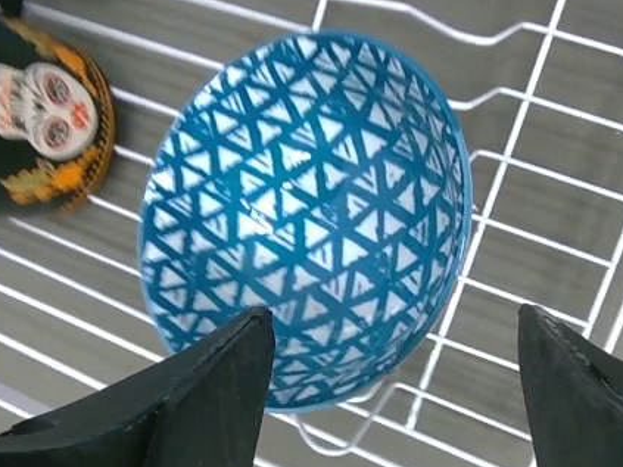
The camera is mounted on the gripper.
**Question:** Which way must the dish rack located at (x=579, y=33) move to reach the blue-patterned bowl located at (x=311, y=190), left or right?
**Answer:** Left

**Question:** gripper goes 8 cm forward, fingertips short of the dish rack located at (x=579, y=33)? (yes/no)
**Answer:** Yes

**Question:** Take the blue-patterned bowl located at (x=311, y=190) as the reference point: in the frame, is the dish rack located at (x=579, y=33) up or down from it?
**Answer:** Up

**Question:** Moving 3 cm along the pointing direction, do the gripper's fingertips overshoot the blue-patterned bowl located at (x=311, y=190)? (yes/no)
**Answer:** No

